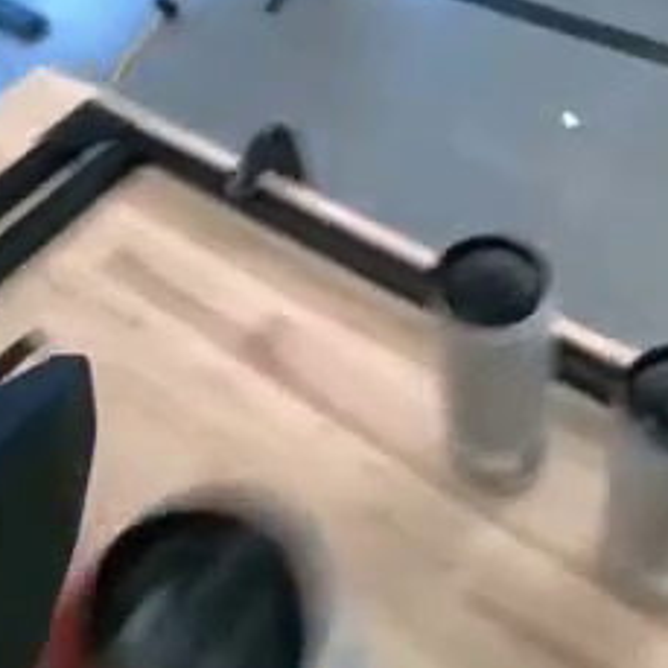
Would a 2 cm slot accommodate the can at (494, 304) widthwise? (yes/no)
No.

